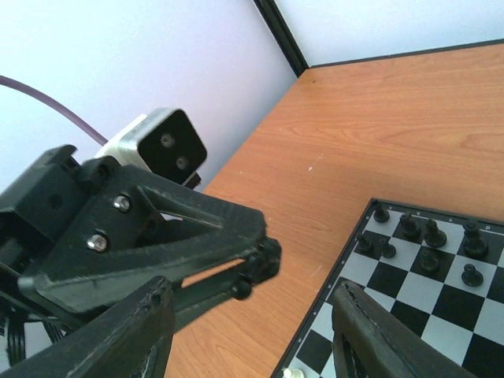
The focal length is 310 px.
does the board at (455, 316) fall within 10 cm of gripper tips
no
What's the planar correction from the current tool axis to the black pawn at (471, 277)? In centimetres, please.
right by 18.5 cm, then down by 11.6 cm
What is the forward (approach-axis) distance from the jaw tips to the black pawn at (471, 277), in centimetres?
12.9 cm
